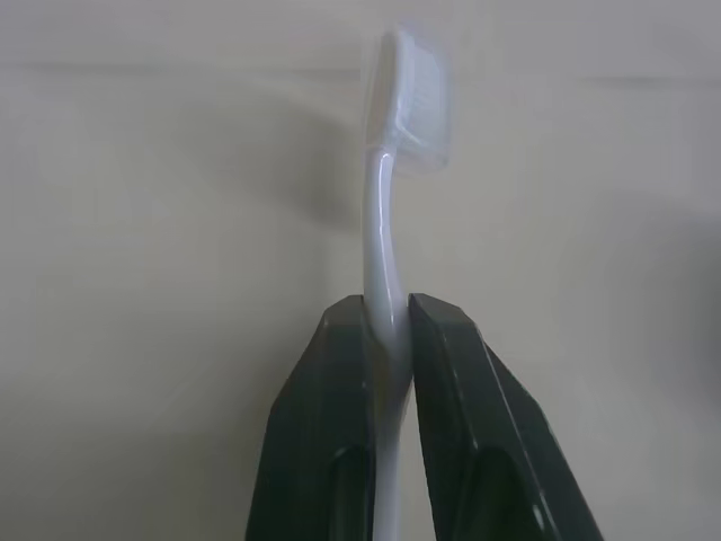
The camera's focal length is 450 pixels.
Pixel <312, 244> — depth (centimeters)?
11.8
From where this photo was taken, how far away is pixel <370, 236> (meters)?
0.095
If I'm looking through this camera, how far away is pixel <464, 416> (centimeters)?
6.0
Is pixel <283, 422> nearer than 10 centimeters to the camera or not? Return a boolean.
true
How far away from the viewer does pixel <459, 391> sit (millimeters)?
63
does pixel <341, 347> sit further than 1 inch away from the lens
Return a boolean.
true
